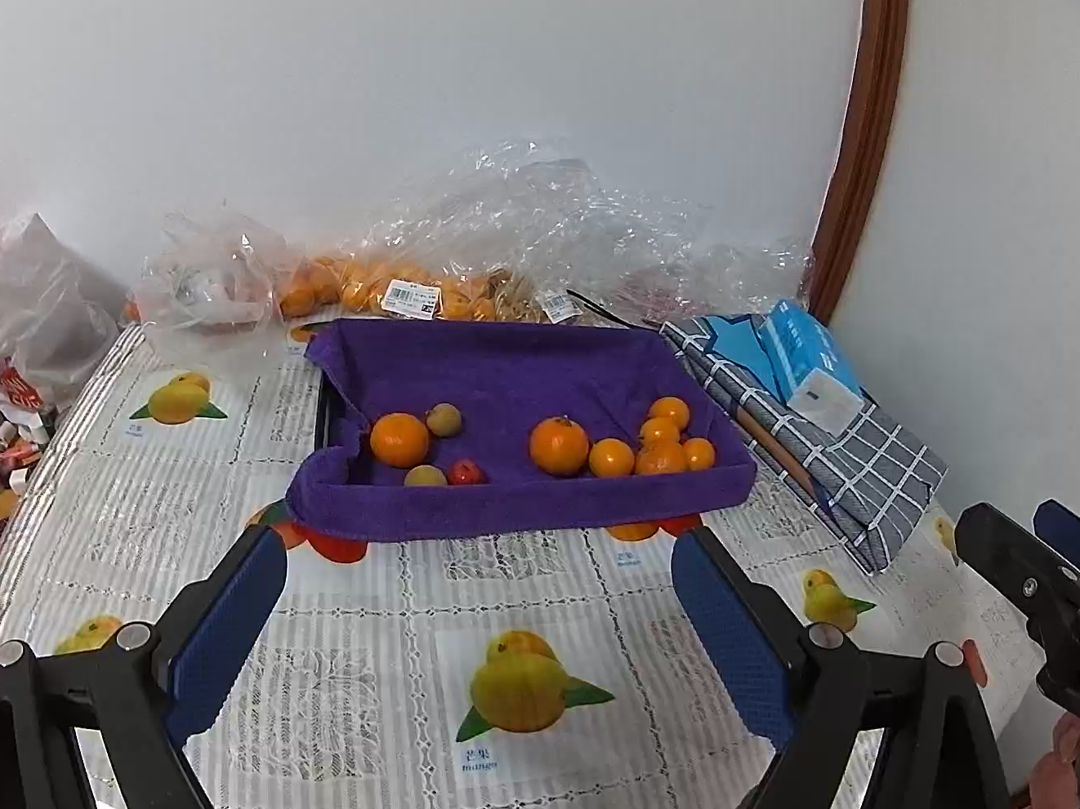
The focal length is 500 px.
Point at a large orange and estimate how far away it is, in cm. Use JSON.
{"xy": [399, 437], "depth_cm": 34.2}
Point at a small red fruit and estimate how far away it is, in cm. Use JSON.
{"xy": [462, 471], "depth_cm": 33.6}
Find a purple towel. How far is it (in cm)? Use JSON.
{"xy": [508, 375], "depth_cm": 47.0}
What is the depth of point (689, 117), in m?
0.547
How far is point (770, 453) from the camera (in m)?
0.403
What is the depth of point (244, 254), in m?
0.368
